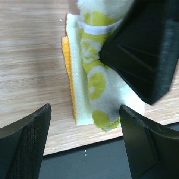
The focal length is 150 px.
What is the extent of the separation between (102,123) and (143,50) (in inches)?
3.20

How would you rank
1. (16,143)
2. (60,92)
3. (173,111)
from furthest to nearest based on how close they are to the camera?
(173,111) → (60,92) → (16,143)

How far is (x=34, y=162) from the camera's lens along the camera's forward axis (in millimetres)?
103

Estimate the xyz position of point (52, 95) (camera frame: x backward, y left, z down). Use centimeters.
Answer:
(-16.9, 4.3, 0.7)

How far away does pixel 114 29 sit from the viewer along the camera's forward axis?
0.124 metres

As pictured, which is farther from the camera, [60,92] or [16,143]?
[60,92]

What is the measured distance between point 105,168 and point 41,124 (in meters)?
0.143

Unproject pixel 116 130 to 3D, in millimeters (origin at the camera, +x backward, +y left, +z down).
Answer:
(-206, -38, 58)

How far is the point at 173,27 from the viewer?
0.067m

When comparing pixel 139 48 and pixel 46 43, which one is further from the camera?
pixel 46 43

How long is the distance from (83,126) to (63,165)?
0.059 meters

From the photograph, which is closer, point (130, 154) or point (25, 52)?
point (130, 154)

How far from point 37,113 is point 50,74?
6.0cm

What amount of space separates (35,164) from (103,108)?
75 millimetres

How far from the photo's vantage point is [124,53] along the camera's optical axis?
0.114 metres

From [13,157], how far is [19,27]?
0.123m

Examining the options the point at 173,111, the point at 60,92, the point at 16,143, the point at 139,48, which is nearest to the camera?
the point at 16,143

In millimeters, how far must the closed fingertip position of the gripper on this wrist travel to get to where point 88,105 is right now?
29

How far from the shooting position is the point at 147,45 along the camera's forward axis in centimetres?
9.4

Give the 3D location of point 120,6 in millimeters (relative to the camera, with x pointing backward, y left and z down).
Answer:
(-115, -25, -66)

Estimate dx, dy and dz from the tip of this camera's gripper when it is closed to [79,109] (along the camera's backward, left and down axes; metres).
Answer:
(-0.026, 0.010, 0.005)

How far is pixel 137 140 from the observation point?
0.098 m

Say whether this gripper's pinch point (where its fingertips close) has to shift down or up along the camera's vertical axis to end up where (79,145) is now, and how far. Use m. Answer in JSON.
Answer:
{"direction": "down", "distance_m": 0.055}

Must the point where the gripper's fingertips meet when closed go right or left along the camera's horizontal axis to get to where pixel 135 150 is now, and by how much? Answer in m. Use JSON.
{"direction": "right", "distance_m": 0.036}

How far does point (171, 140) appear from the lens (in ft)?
0.197

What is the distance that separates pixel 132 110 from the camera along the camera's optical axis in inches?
4.95

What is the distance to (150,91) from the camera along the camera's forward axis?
0.094 m
